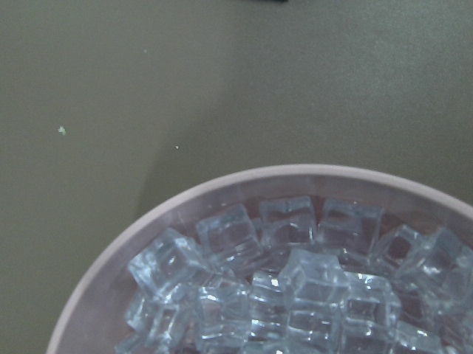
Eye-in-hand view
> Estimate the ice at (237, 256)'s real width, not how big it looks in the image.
1.0 in
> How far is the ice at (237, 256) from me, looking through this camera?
6.7 in
